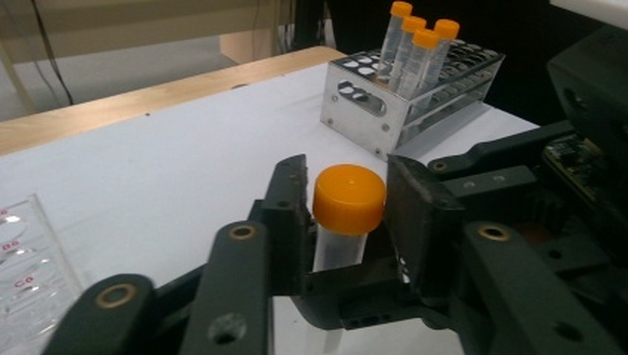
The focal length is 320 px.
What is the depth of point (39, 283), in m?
0.132
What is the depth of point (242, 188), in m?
0.288
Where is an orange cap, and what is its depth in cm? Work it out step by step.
Pixel: (350, 190)
Opposite edges: (314, 199), (384, 199)
Apparent span = 384 - 314 = 70 px
Real span: about 2.1 cm
Depth = focal length * real span / apparent span = 320 * 2.1 / 70 = 9.6 cm
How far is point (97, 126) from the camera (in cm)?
36.6
